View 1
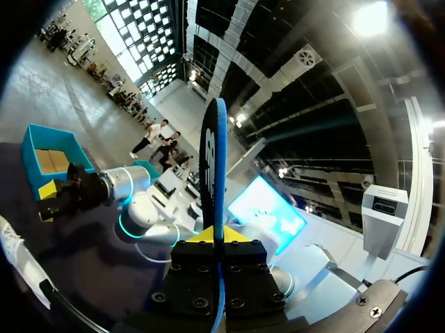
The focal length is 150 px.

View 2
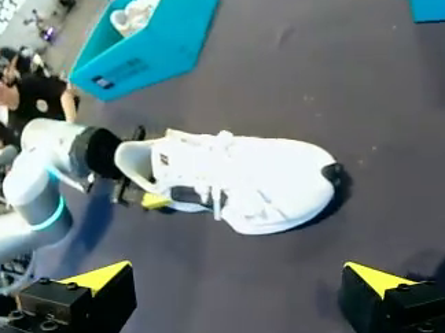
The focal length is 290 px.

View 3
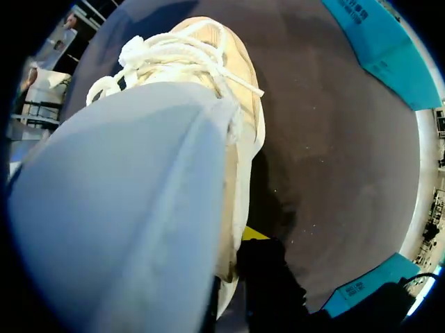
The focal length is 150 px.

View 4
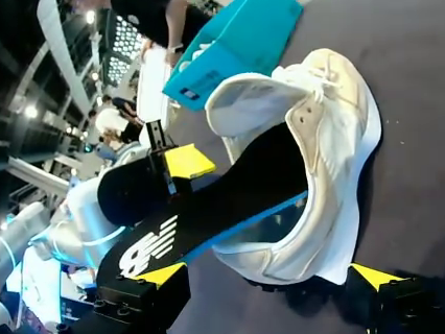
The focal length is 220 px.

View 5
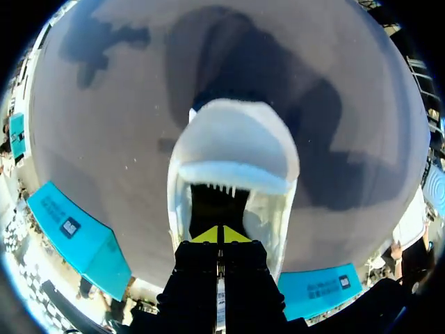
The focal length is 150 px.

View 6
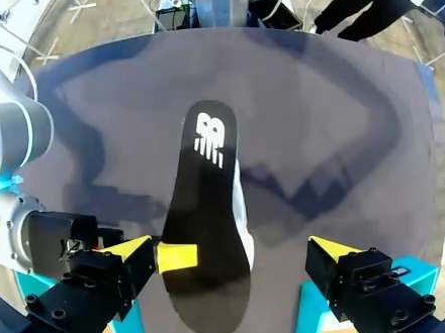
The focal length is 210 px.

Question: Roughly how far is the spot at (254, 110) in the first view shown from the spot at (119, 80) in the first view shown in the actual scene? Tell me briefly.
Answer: My estimate is 7.36 m.

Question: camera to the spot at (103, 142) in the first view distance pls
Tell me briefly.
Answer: Roughly 2.68 m.

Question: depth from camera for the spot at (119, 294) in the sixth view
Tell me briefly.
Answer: It's roughly 0.07 m from the lens.

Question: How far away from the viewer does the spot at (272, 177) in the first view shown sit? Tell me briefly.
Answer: That's 8.45 m.

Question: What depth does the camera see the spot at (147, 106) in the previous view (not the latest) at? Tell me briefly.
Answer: The camera is 0.14 m from the spot at (147, 106) in the previous view (not the latest).

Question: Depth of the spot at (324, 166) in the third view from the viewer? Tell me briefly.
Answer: It's 0.14 m away.

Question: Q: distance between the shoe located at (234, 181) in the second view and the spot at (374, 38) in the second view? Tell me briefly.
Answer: Just about 0.28 m.

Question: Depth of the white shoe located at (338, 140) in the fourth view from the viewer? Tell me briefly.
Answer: Roughly 0.16 m from the viewpoint.

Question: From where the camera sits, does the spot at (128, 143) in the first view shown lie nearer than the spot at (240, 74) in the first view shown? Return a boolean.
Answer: true

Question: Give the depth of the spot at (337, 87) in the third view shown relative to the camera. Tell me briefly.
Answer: The depth is 0.13 m.

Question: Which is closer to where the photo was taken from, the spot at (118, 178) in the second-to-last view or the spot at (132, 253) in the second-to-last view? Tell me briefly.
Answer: The spot at (118, 178) in the second-to-last view sits closer.

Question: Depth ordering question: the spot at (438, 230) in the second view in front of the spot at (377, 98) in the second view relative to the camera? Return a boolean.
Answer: true

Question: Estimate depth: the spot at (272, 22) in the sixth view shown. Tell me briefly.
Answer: About 0.96 m.

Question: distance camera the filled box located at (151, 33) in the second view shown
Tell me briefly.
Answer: 0.47 m.

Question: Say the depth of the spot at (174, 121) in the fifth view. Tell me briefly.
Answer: Its depth is about 0.15 m.

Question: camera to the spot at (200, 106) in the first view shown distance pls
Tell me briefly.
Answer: It's about 8.33 m away.

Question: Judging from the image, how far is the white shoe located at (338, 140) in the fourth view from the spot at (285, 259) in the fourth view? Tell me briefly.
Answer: I get 0.10 m.

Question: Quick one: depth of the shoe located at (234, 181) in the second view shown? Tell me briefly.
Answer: Looks like 0.30 m.

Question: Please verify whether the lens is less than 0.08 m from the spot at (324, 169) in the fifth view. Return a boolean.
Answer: false

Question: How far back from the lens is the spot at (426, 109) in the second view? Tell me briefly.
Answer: It's roughly 0.26 m from the lens.

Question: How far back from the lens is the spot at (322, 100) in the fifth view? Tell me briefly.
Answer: It's roughly 0.13 m from the lens.

